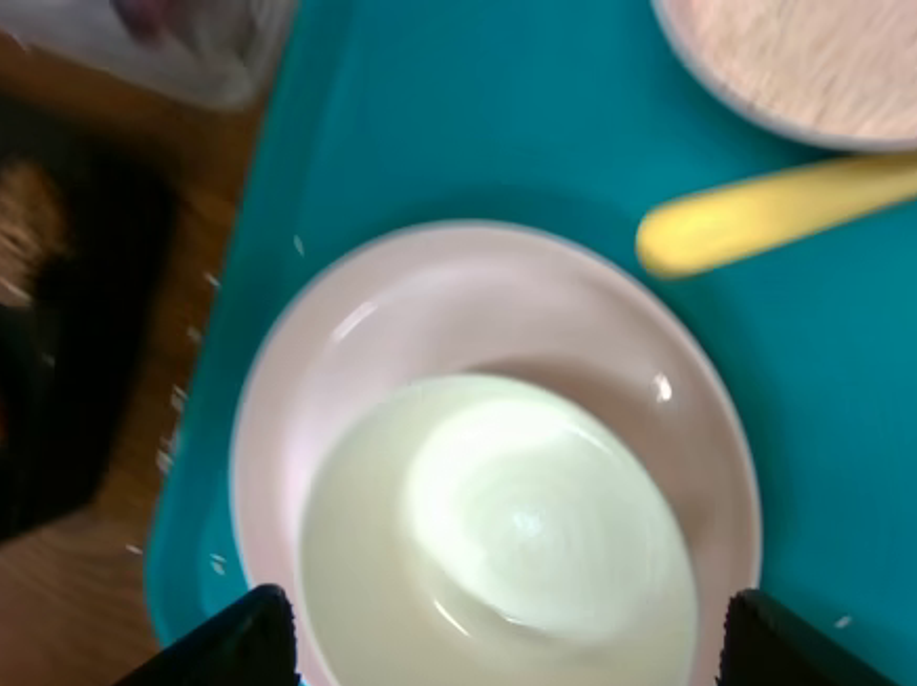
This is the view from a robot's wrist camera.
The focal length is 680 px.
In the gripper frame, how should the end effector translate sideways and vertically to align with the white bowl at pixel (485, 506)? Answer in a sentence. Shift 0.8 cm left and 7.1 cm down.
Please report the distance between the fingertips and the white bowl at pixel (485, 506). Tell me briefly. Close to 14.5 cm.
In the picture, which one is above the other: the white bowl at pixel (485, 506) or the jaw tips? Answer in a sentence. In the picture, the white bowl at pixel (485, 506) is above the jaw tips.
